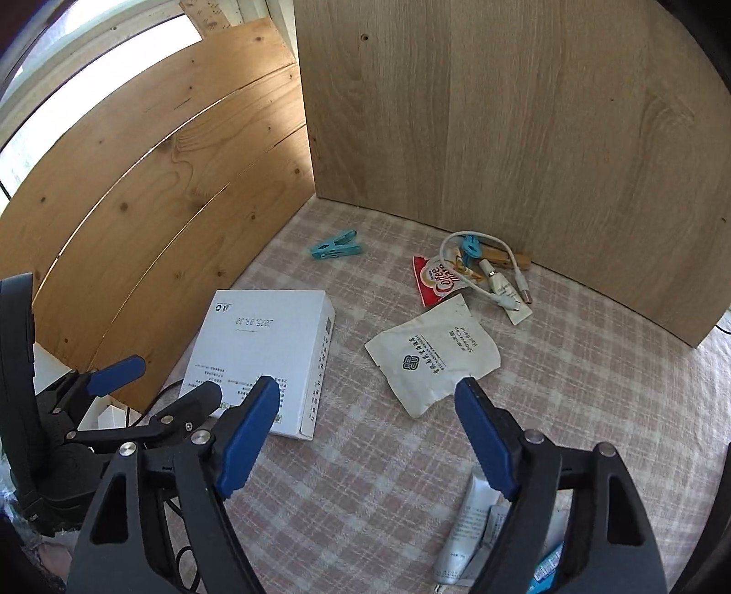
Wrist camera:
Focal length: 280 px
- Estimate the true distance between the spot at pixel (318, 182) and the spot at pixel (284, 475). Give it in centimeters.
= 33.6
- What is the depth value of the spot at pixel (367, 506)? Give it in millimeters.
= 173
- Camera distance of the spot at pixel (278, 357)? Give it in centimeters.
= 21.1
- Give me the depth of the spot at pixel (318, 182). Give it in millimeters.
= 343
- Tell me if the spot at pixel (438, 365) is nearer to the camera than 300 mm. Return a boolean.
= true
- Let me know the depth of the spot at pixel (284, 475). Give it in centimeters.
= 19.3
